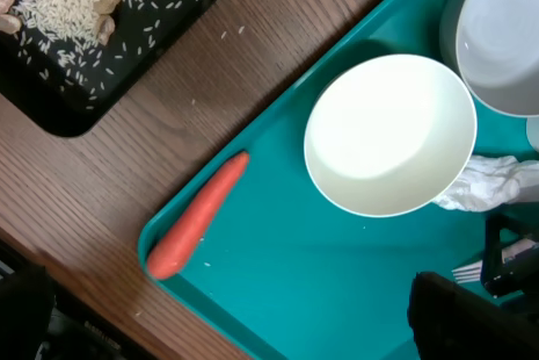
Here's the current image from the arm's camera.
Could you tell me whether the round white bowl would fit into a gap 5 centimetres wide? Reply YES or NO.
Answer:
NO.
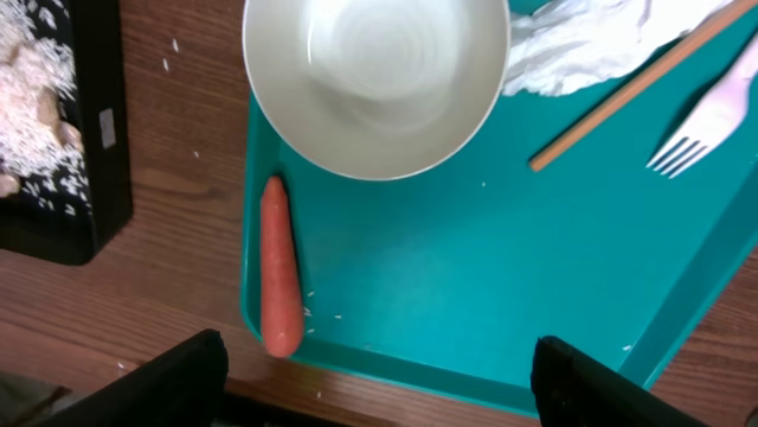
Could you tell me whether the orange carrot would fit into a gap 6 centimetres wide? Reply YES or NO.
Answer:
YES.
